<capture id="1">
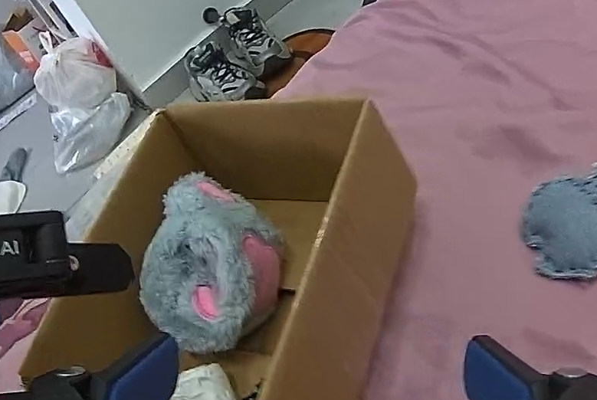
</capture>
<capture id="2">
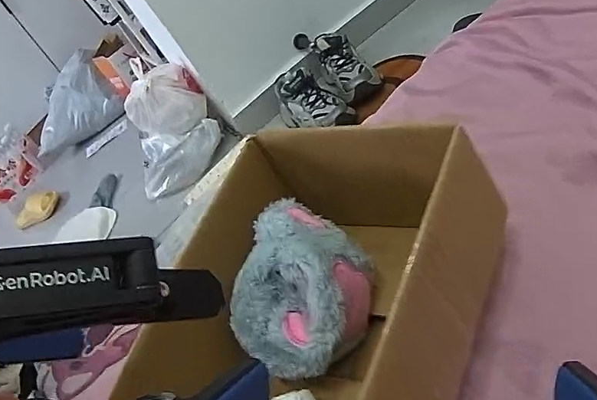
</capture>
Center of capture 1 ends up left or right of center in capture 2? right
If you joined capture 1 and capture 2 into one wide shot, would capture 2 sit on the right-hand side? no
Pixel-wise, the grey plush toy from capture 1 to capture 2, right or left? right
